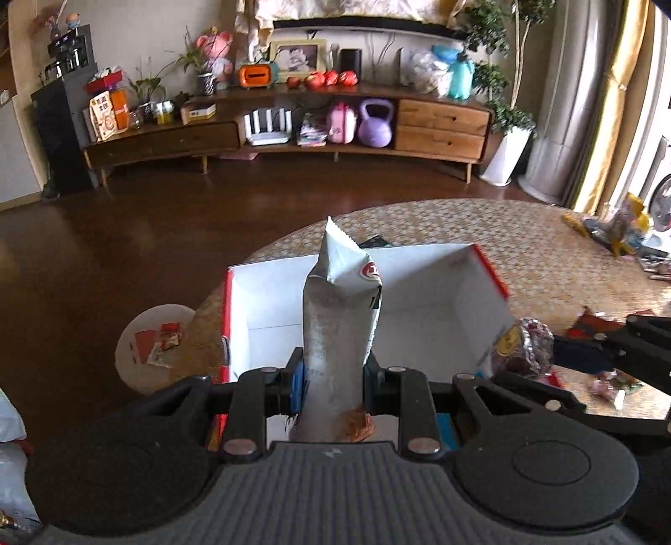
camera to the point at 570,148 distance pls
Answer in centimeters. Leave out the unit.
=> 131.0
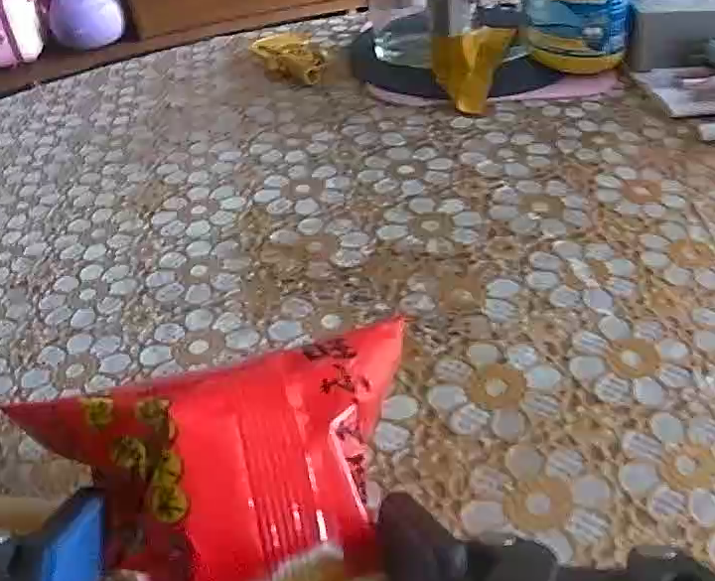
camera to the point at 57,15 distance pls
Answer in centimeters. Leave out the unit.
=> 143.1
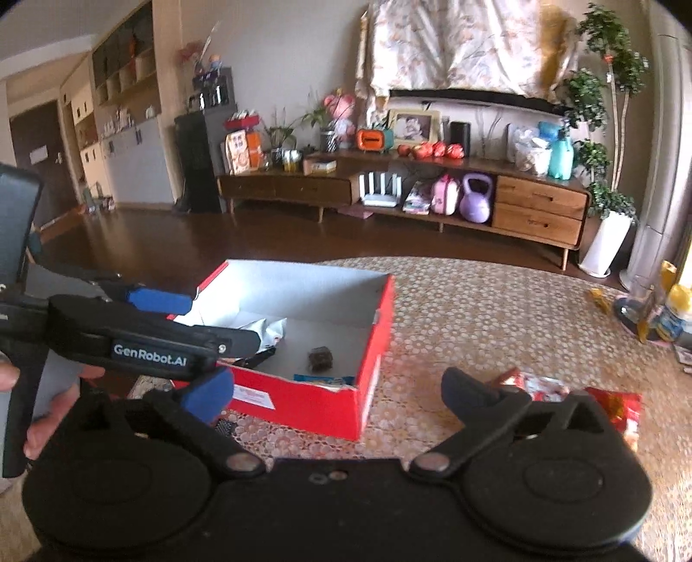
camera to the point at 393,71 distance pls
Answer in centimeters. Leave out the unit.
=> 156.4
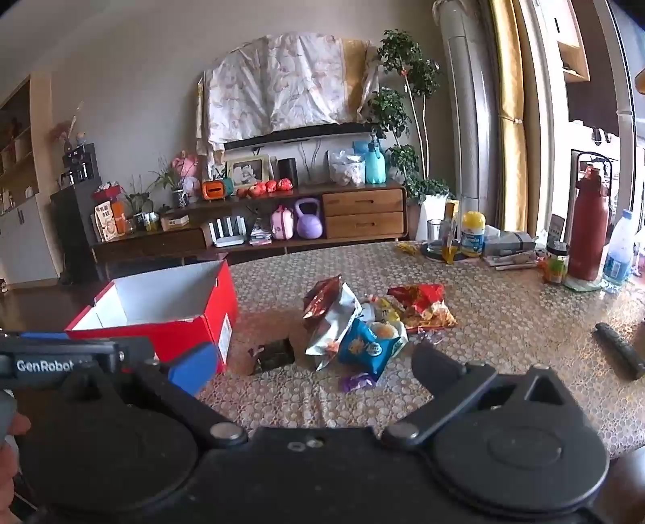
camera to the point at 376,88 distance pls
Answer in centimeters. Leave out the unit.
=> 169.2
